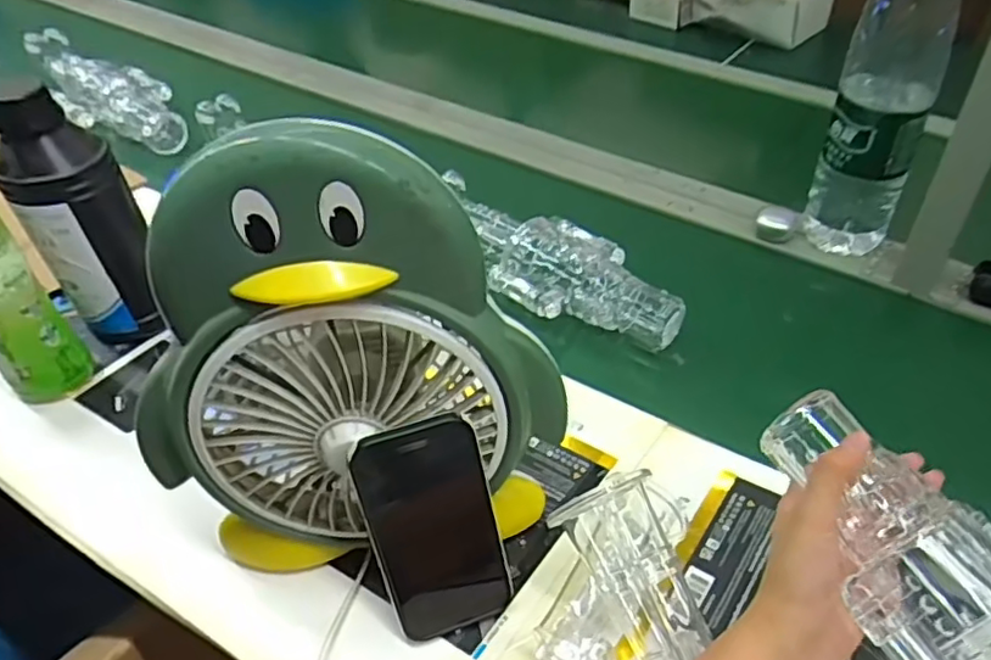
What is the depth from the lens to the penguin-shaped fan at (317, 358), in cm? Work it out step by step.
Opposite edges: (322, 119), (322, 566)
True span across the line of sight ≈ 27.6 cm
Span in pixels = 566 - 119 = 447 px
Focal length ≈ 720 px
Depth = focal length × true span / span in pixels = 720 × 27.6 / 447 = 44.5 cm
